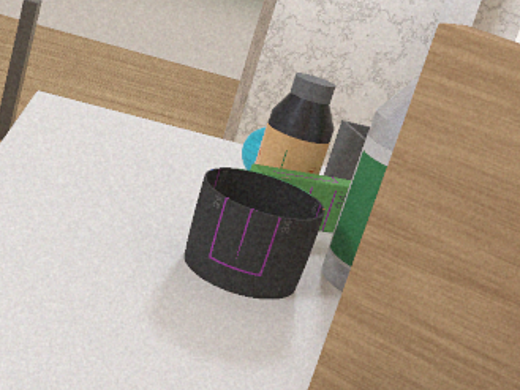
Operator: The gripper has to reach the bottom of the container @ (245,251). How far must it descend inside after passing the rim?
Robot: 4.3 centimeters
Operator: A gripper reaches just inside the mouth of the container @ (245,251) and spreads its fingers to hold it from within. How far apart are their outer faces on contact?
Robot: 6.9 centimeters
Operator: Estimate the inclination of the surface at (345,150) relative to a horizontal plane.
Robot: 90 degrees
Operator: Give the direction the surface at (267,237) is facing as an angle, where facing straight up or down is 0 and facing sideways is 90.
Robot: 89 degrees
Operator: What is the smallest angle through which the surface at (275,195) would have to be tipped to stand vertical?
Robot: 1 degree
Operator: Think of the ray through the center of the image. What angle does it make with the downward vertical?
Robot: 72 degrees
